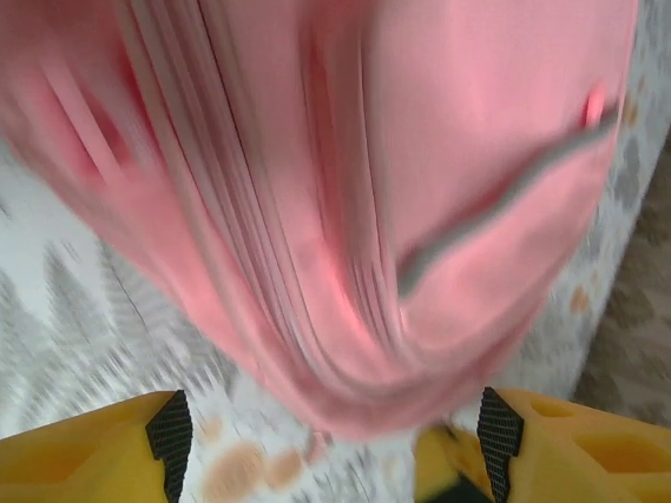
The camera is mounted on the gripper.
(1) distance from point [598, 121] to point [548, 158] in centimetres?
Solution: Estimated: 5.7 cm.
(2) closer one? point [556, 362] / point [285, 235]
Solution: Point [285, 235] is in front.
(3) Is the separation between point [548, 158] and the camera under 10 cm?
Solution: no
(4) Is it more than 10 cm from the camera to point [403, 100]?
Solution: yes
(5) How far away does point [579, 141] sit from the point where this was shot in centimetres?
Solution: Approximately 22.8 cm.
